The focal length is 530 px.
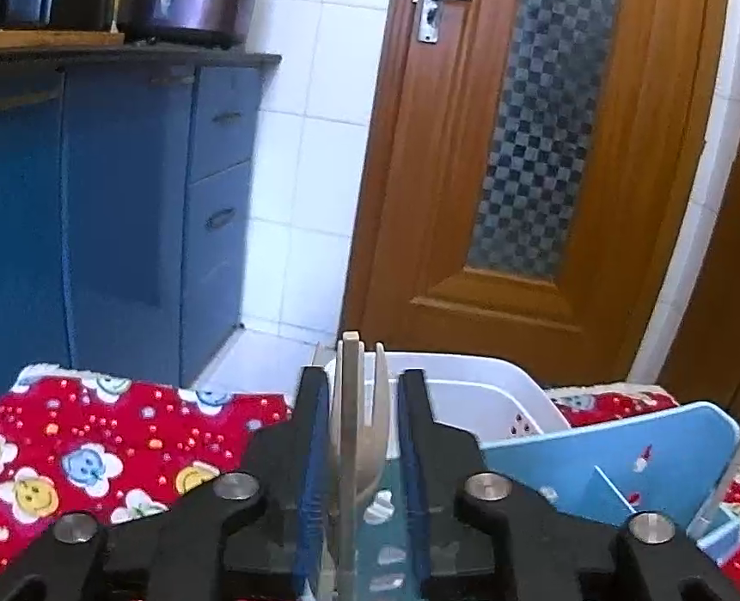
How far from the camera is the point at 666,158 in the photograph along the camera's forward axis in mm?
1195

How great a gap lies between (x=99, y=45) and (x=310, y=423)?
0.66 m

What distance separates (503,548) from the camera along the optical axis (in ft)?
0.22

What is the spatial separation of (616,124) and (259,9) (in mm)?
964

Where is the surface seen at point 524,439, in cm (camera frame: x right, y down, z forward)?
(5.4, 5.0, 17.8)

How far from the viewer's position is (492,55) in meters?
1.15

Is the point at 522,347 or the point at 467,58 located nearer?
the point at 467,58

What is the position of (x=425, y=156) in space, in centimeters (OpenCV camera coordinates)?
(13.9, -35.3, 127.4)

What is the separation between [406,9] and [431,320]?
81.4 cm

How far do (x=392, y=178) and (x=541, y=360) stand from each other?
666mm

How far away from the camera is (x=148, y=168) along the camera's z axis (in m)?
0.82

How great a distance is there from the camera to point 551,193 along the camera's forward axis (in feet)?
4.21

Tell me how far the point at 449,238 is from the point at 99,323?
0.89 m

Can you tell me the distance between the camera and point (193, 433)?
1.094 feet

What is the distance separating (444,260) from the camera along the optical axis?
1379 millimetres

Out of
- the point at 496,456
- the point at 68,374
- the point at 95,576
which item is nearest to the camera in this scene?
the point at 95,576

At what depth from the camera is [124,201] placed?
2.518 feet

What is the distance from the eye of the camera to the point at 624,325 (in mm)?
1390

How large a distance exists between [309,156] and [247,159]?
0.17m

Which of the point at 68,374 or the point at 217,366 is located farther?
the point at 217,366

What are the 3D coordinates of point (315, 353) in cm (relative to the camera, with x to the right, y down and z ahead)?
(-15.5, 15.4, 151.5)

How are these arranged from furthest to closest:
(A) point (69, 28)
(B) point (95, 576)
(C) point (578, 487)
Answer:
1. (A) point (69, 28)
2. (C) point (578, 487)
3. (B) point (95, 576)
